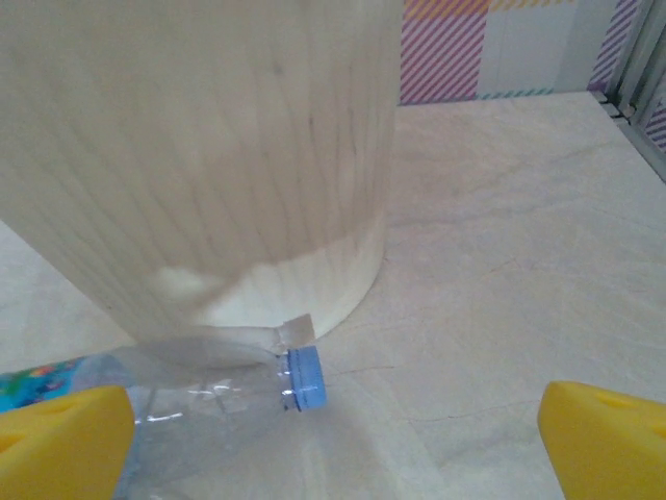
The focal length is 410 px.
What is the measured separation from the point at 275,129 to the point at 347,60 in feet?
0.117

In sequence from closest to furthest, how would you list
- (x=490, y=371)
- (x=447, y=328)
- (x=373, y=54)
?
(x=373, y=54) → (x=490, y=371) → (x=447, y=328)

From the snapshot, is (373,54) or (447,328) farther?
(447,328)

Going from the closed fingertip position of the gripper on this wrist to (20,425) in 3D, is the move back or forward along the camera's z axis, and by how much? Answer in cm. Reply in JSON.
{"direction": "back", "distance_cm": 2.2}

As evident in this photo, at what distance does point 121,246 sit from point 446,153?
31.5 centimetres

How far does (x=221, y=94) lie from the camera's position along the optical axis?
11.6 centimetres

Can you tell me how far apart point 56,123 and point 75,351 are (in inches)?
8.86

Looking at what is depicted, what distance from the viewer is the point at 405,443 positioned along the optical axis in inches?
8.66

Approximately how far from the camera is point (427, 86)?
0.459 m

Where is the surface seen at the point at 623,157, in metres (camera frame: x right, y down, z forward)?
(0.262, -0.083, 0.359)

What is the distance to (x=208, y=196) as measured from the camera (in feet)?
0.468

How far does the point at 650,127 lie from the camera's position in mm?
415

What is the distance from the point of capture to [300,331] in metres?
0.242

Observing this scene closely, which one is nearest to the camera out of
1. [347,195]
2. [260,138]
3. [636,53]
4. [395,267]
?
[260,138]

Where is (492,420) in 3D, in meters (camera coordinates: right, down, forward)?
(0.090, 0.093, 0.223)

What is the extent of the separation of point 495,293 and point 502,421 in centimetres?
8.8

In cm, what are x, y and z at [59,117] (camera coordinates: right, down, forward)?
(-7.4, -3.7, 11.1)

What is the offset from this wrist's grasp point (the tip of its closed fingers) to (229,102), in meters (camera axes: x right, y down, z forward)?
(-0.030, -0.079, 0.027)

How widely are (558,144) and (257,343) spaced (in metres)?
0.335

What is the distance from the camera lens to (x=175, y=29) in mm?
100

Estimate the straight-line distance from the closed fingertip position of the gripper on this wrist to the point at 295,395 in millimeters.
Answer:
120

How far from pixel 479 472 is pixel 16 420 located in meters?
0.205

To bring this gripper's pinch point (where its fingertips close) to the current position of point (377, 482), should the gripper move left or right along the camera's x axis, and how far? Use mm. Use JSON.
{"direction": "right", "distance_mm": 24}

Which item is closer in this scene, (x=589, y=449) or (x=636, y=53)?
(x=589, y=449)

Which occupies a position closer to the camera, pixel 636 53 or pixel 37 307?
pixel 37 307

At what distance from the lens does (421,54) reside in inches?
17.12

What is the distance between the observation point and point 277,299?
0.206 metres
